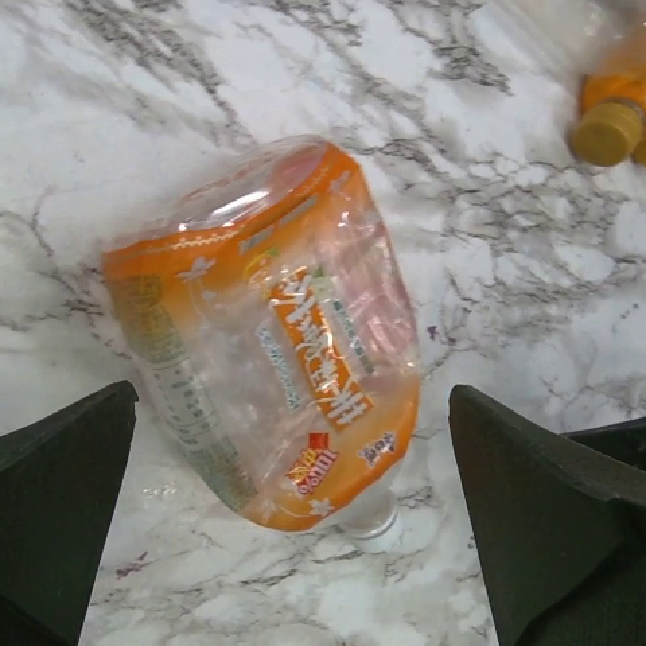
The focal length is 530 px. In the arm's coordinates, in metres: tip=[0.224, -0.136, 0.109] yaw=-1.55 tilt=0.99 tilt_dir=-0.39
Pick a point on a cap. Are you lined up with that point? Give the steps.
Cap: pixel (608, 133)
Going straight down, the gripper lands at: (225, 381)
Gap right in the picture ≈ 0.277 m
Gap up in the picture ≈ 0.149 m
Picture right, in the arm's axes = (cos(yaw), sin(yaw)) = (cos(-1.55), sin(-1.55)) = (0.021, -1.000)
Picture up, in the arm's axes = (-sin(yaw), cos(yaw)) = (1.000, 0.021)
Move = gap right × picture right + gap up × picture up = 0.277 × (0.021, -1.000) + 0.149 × (1.000, 0.021) = (0.155, -0.274) m
Target = tip + move = (0.224, -0.136) + (0.155, -0.274) = (0.379, -0.410) m
Distance to move = √(0.155² + (-0.274)²) = 0.315 m
Lined up (within 0.02 m)? 0.315 ≥ 0.02, so no
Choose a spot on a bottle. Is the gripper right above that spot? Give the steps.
Bottle: pixel (621, 104)
Going straight down, the gripper lands at: (225, 381)
Gap right in the picture ≈ 0.283 m
Gap up in the picture ≈ 0.169 m
Picture right, in the arm's axes = (cos(yaw), sin(yaw)) = (cos(-1.55), sin(-1.55)) = (0.021, -1.000)
Picture up, in the arm's axes = (-sin(yaw), cos(yaw)) = (1.000, 0.021)
Move = gap right × picture right + gap up × picture up = 0.283 × (0.021, -1.000) + 0.169 × (1.000, 0.021) = (0.175, -0.279) m
Target = tip + move = (0.224, -0.136) + (0.175, -0.279) = (0.399, -0.415) m
Distance to move = √(0.175² + (-0.279)²) = 0.329 m
Lined up (within 0.02 m)? 0.329 ≥ 0.02, so no
